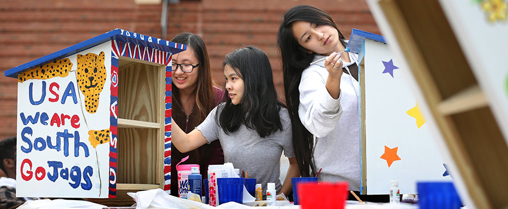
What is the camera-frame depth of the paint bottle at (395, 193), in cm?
457.6
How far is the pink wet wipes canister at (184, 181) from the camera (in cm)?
465.6
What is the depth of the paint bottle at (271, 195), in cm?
452.0
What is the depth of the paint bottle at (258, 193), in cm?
468.6
